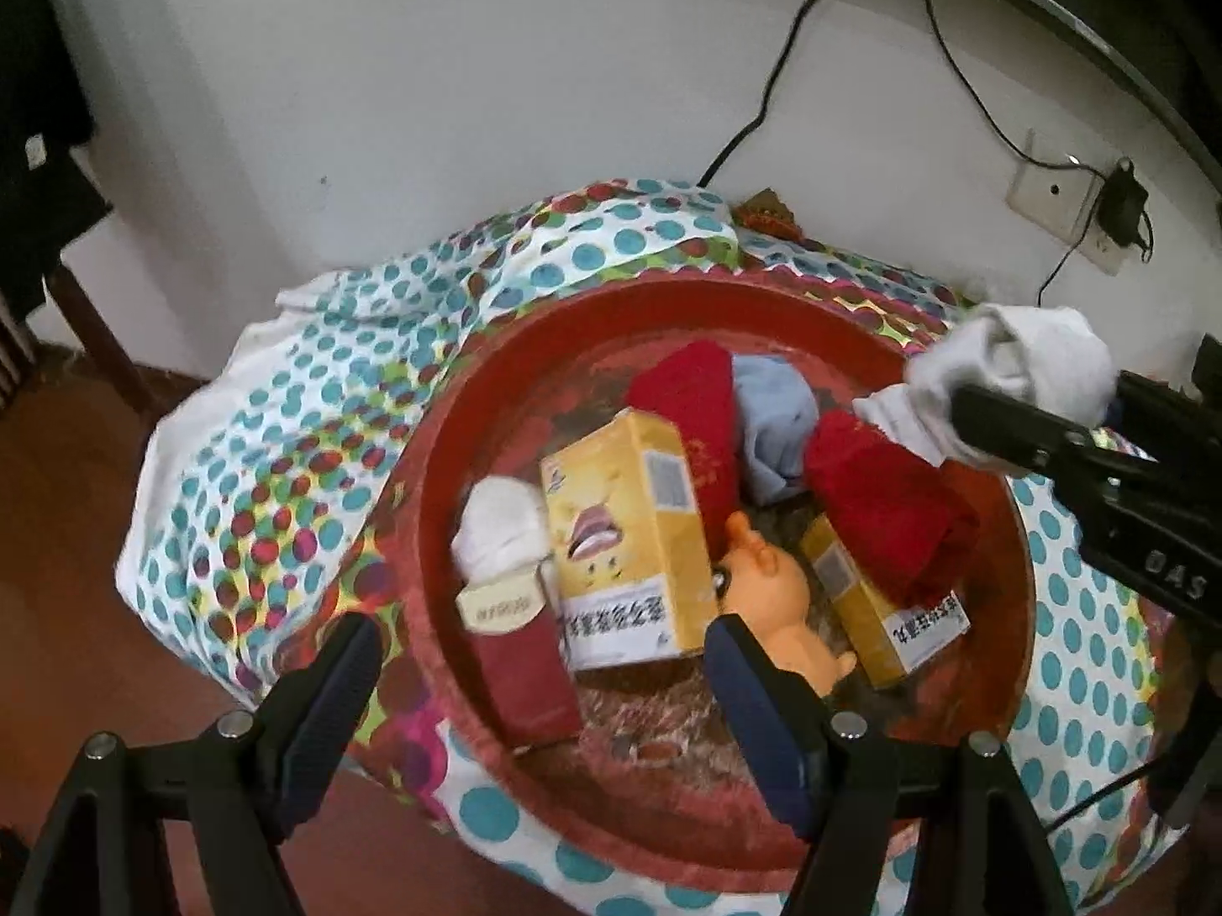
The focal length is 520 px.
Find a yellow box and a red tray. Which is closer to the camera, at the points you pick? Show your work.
Yellow box: pixel (624, 543), depth ≈ 17.2 cm
Red tray: pixel (718, 299), depth ≈ 30.0 cm
Compare the depths: 17.2 < 30.0
Closer to the camera: yellow box
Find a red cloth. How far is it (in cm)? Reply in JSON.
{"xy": [891, 518], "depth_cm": 16.5}
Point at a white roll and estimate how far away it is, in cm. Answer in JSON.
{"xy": [503, 527], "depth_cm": 20.6}
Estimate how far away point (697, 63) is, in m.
0.311
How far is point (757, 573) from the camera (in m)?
0.173
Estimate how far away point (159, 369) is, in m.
1.100
